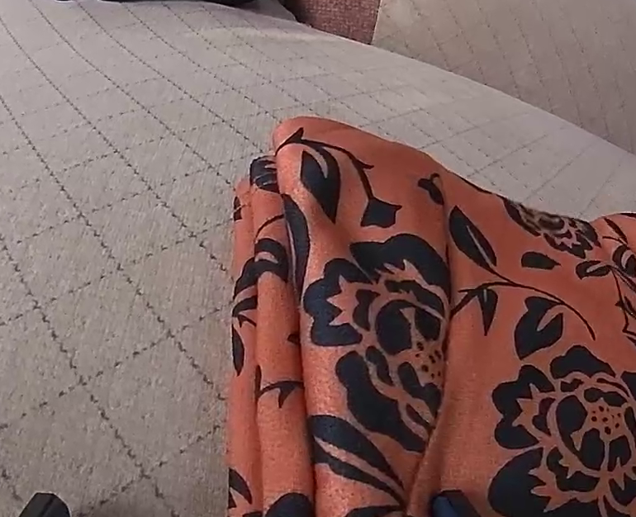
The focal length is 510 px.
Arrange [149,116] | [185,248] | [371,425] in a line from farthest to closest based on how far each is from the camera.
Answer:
[149,116] > [185,248] > [371,425]

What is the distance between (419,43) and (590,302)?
44.9 cm

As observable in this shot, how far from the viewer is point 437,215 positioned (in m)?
0.167

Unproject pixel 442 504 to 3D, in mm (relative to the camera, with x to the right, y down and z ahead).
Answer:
(28, 50, 95)

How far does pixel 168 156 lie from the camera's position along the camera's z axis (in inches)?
9.31

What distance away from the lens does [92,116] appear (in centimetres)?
25.1

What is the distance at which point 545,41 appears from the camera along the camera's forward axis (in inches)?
20.68

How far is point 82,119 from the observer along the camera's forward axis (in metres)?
0.247

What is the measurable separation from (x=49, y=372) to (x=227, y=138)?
16.5 cm

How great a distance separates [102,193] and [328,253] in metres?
0.120

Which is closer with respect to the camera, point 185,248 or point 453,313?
point 453,313

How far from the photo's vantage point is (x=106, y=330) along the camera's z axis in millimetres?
152

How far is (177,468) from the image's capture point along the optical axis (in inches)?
4.90

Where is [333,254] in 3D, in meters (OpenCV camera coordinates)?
(0.004, -0.001, 0.135)

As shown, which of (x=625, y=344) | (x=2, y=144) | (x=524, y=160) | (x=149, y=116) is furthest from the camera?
(x=524, y=160)

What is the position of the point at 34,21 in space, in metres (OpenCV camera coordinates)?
(-0.227, -0.218, 0.352)

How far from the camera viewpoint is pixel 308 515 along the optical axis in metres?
0.090

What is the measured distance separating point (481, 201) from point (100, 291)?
15.3 centimetres

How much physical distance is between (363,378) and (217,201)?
0.436ft

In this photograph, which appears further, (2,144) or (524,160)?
(524,160)

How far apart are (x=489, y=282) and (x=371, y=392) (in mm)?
69

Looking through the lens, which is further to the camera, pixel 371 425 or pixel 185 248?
pixel 185 248

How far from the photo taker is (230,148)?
25.7 cm
